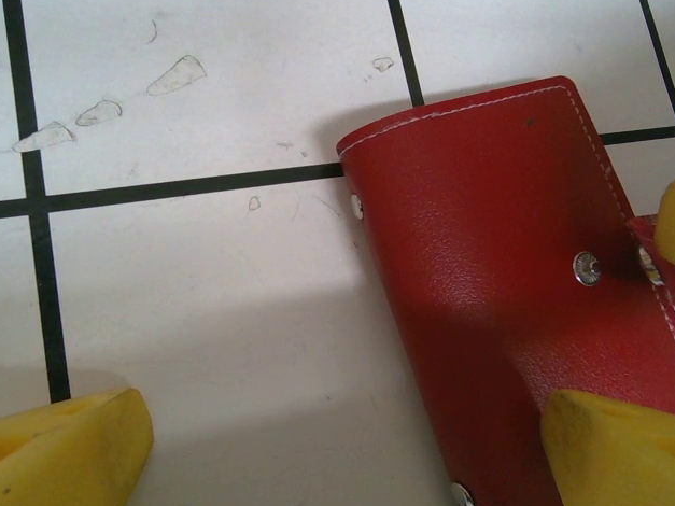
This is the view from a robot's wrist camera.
1. Depth check: which is nearer the camera, point <646, 486> or the little metal stud @ <584, 269>?
Point <646, 486>
2. Depth reading at the wallet @ <500, 284> (mm)?
100mm
3. Camera distance of point <67, 474> (mm)?
70mm
4. What's the distance to point <183, 350> from the camera position (mm)?
97mm
5. How far does the camera sit from point <128, 335> (mm)?
95mm
6. Between point <614, 383> and point <596, 488>, which is nearer the lens?
Point <596, 488>
